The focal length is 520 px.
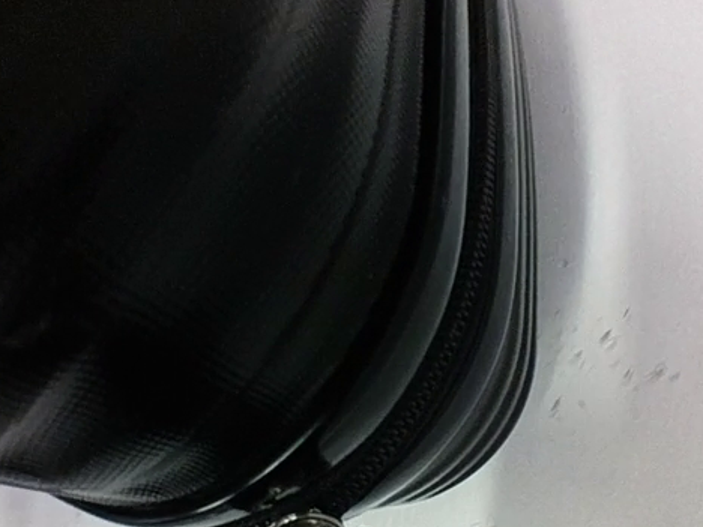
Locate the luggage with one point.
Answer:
(158, 207)

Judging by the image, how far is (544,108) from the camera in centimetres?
23.6

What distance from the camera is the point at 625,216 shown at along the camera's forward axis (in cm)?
20.0

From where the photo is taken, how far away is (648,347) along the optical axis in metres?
0.18

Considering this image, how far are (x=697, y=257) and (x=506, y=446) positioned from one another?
11.1 cm

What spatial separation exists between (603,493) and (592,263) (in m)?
0.09

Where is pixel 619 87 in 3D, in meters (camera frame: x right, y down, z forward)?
(0.132, -0.088, 0.222)

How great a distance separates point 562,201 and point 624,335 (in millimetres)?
65

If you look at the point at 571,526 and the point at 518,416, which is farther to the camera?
the point at 518,416

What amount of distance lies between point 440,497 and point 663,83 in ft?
0.72

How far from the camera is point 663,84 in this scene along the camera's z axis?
212 millimetres

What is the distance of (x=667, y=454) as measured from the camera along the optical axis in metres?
0.16

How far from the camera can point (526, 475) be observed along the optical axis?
182 millimetres

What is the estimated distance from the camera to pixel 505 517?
17.9 centimetres

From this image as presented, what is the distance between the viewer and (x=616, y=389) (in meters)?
0.18

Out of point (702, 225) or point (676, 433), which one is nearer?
point (676, 433)

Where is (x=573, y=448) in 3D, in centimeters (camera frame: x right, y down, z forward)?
(8.6, 7.0, 17.8)
